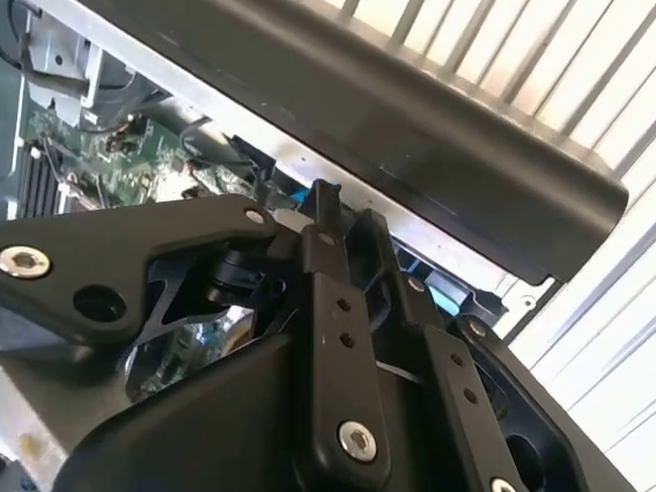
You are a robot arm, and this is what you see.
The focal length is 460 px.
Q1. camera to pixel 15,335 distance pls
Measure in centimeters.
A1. roughly 6.5 cm

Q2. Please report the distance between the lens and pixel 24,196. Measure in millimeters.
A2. roughly 455 mm

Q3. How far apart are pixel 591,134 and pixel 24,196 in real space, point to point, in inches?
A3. roughly 19.6 in

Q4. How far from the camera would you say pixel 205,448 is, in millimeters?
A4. roughly 61 mm

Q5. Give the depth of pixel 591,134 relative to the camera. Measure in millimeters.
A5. roughly 275 mm

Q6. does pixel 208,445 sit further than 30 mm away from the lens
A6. yes

